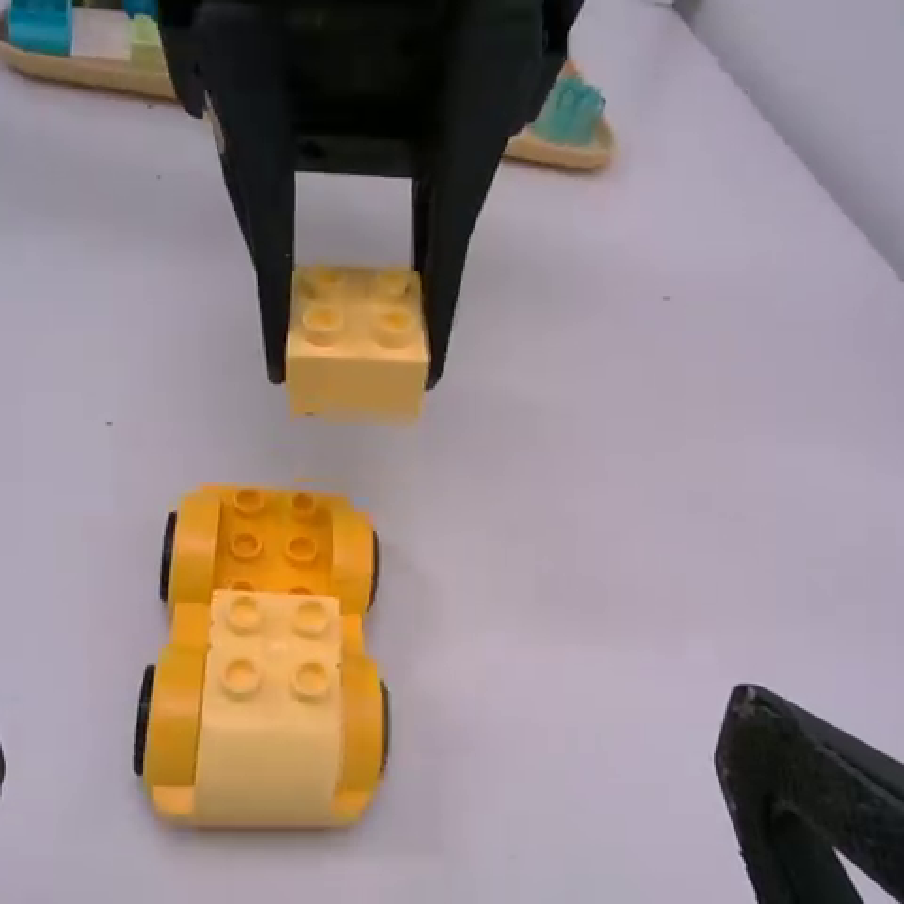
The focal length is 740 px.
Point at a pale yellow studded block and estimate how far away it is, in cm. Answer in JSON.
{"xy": [356, 339], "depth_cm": 16.8}
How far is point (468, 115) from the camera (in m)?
0.159
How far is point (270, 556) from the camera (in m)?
0.211
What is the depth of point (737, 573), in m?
0.269
